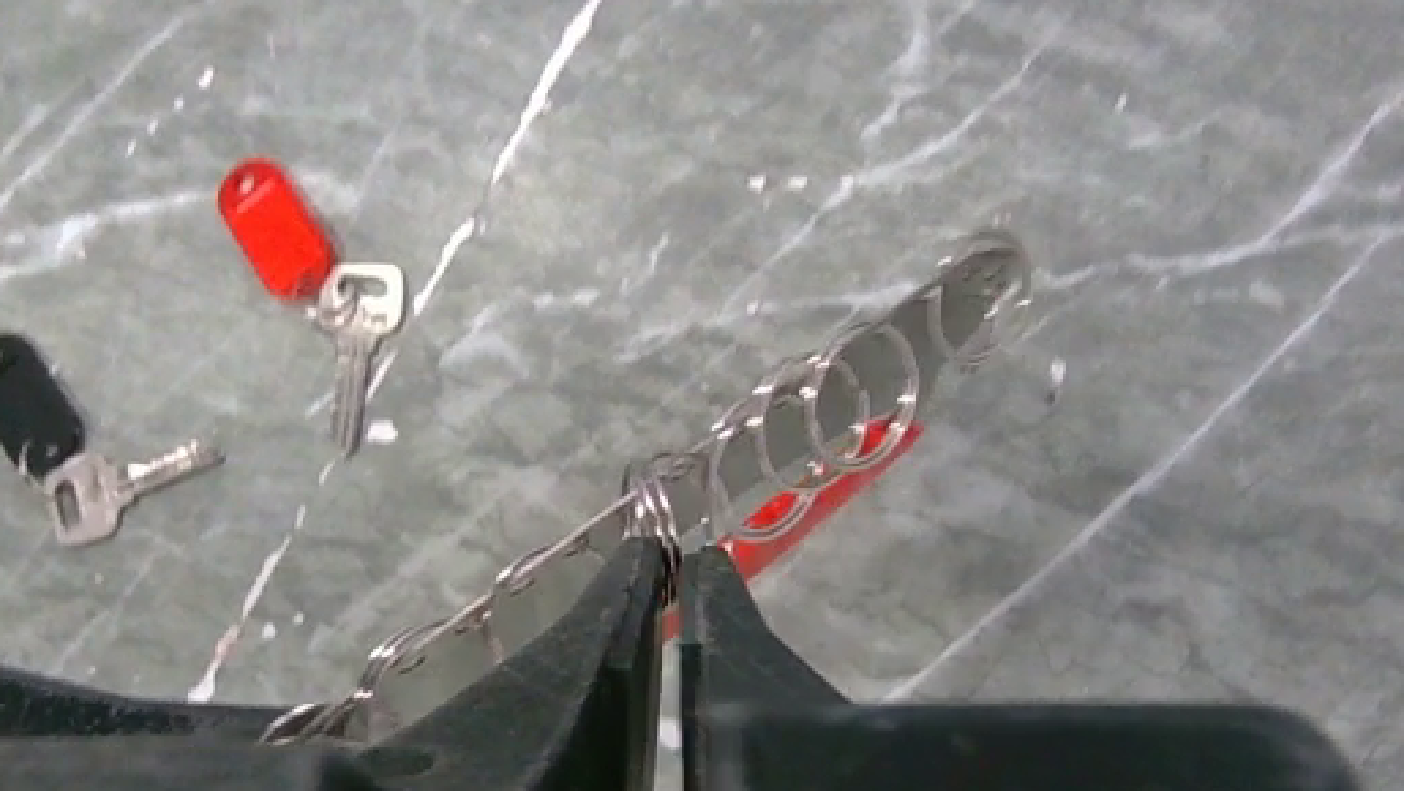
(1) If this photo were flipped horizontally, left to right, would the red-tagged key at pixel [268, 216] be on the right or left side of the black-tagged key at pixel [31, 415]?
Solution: left
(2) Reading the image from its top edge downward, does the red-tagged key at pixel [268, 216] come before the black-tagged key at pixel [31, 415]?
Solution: yes
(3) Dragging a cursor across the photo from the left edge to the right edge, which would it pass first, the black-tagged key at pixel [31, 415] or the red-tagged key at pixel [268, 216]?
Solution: the black-tagged key
